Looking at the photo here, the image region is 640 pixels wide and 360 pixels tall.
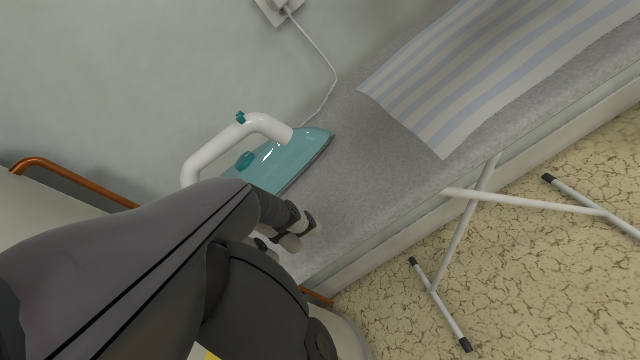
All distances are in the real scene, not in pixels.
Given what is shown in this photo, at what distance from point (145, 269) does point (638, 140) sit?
4.882 ft

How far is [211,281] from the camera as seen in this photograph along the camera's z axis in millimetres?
68

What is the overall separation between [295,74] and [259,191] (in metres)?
0.562

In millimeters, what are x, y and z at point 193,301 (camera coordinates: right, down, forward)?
(-28, 27, 58)

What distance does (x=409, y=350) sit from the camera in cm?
98.1

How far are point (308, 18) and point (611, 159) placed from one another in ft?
3.911

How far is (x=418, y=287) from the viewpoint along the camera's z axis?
108.7 centimetres

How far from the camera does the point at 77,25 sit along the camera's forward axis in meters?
0.482

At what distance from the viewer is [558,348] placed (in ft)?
2.525

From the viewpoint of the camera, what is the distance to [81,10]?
0.471m

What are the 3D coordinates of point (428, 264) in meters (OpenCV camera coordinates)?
(0.466, 0.363, 1.116)

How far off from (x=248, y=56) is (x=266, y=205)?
0.548m

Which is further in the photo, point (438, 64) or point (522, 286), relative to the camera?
point (522, 286)

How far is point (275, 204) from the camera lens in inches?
5.71

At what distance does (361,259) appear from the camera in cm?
116.8

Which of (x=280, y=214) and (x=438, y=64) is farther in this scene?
(x=438, y=64)

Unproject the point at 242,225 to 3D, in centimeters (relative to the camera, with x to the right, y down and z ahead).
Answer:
(-2.9, 1.7, 9.8)

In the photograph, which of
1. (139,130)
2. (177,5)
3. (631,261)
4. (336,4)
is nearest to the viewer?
(177,5)

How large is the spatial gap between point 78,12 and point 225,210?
2.099 feet

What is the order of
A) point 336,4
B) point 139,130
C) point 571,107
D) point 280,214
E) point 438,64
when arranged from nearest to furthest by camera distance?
point 280,214
point 438,64
point 336,4
point 139,130
point 571,107

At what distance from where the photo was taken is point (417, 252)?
117.2cm

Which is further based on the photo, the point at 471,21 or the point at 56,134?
the point at 56,134

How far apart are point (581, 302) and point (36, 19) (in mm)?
1501
